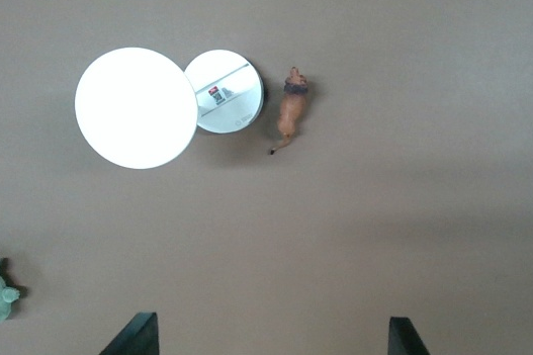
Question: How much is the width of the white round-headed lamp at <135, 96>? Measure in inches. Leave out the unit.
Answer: 4.5

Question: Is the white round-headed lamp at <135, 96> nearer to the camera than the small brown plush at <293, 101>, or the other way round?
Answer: white round-headed lamp

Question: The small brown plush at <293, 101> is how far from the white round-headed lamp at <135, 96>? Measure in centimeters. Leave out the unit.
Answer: 22.3

